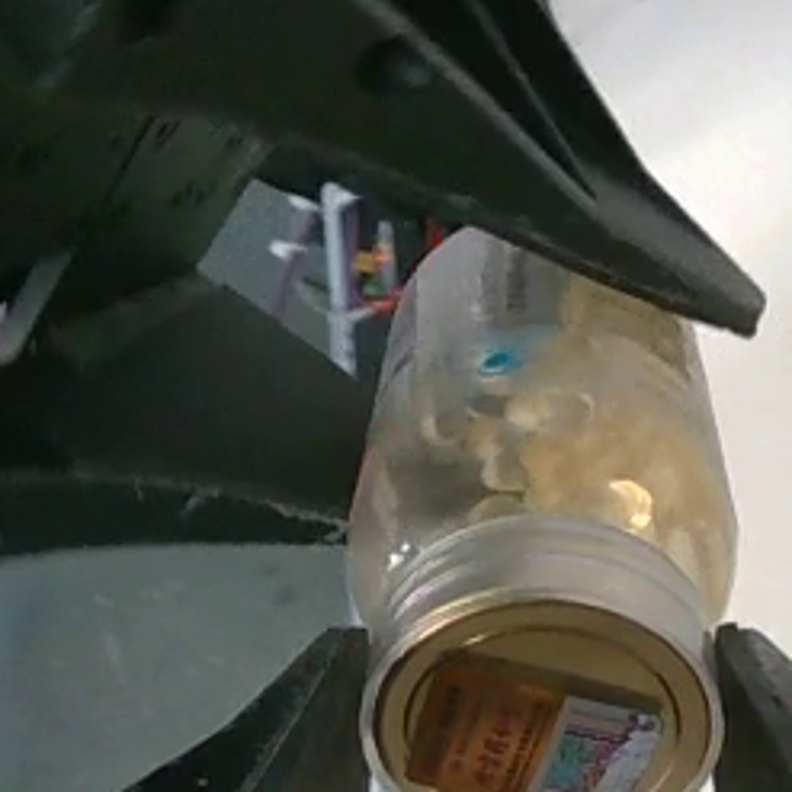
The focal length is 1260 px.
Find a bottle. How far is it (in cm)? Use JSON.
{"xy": [540, 549], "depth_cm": 13.1}
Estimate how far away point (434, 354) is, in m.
0.168
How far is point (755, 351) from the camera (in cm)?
49.4
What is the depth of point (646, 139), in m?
0.551
